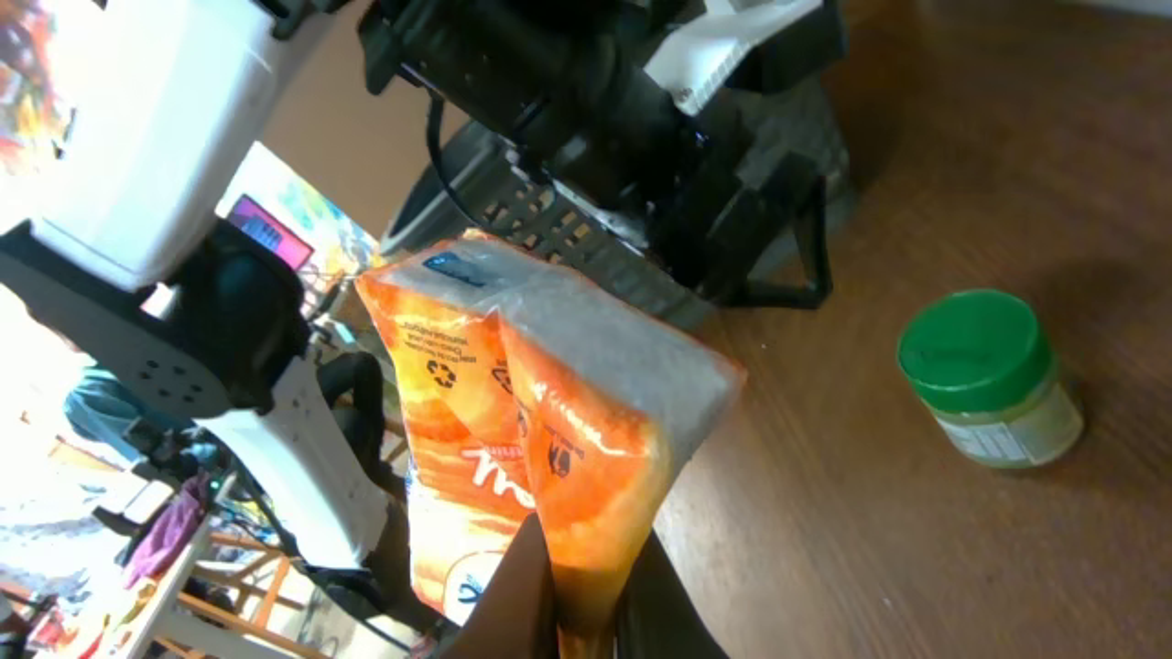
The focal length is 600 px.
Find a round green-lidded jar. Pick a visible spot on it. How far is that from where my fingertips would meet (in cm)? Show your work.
Where the fingertips would meet: at (579, 546), depth: about 9.5 cm
Round green-lidded jar: at (978, 363), depth: about 29.4 cm
Ahead = object depth - fingertip depth = 29.4 - 9.5 = 19.9 cm
Right of the fingertips: about 19.9 cm
Down from the fingertips: about -1.7 cm
Distance = sqrt(ahead^2 + right^2 + down^2) = sqrt(19.9^2 + 19.9^2 + (-1.7)^2) = 28.2 cm
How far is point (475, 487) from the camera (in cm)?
11.5
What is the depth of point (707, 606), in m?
0.41
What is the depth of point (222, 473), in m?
1.58
